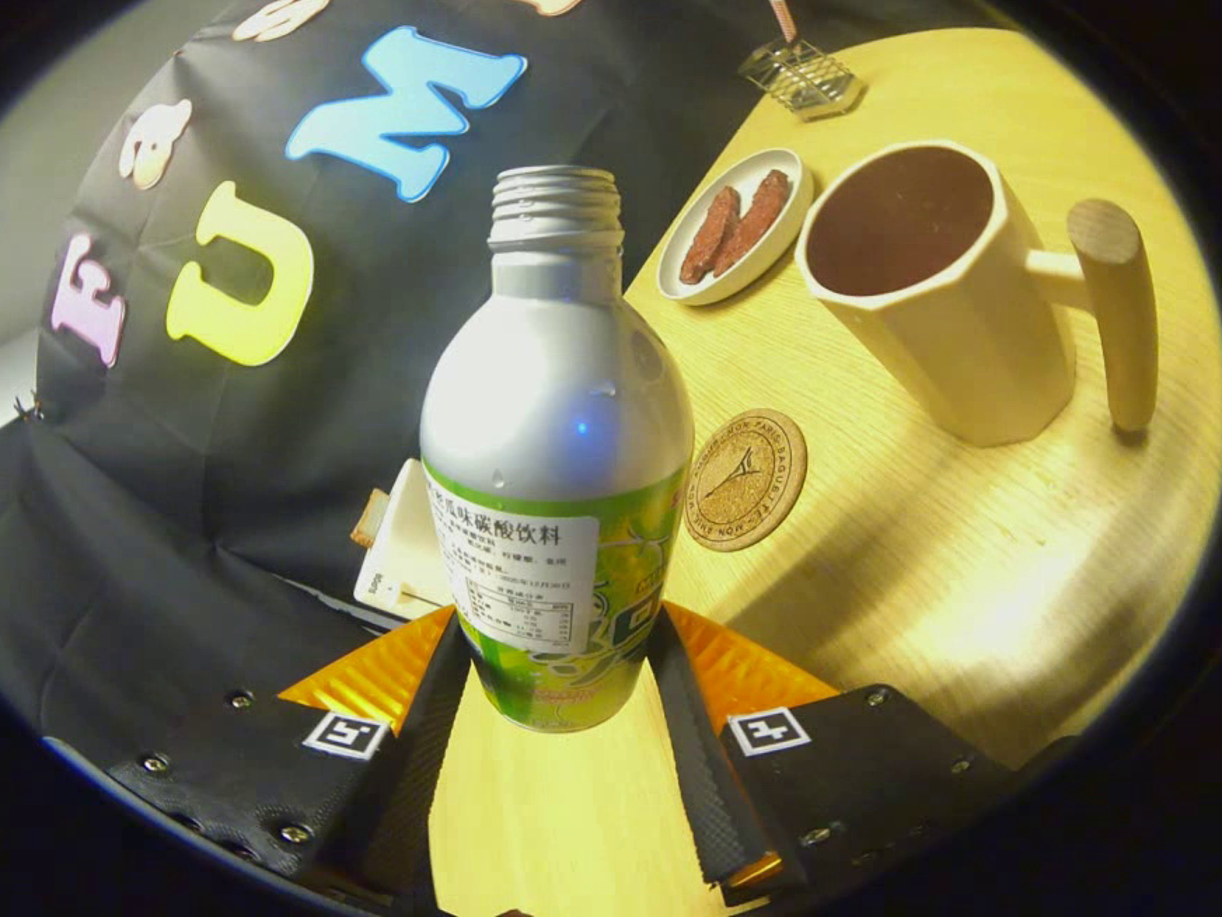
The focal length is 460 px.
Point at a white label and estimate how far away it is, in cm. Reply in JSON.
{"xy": [512, 581], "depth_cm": 9.1}
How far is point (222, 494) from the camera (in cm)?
69.6
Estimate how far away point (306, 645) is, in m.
0.677
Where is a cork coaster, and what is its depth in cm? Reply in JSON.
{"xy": [746, 480], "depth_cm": 26.4}
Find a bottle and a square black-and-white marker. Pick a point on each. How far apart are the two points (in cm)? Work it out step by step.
Bottle: at (555, 440), depth: about 7.7 cm
Square black-and-white marker: at (348, 734), depth: about 6.2 cm
Offset in the image plane: about 7.6 cm
Depth offset = 7.7 - 6.2 = 1.5 cm
Total distance = sqrt(offset in the image plane^2 + depth offset^2) = sqrt(7.6^2 + 1.5^2) = 7.7 cm
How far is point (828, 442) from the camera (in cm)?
22.0
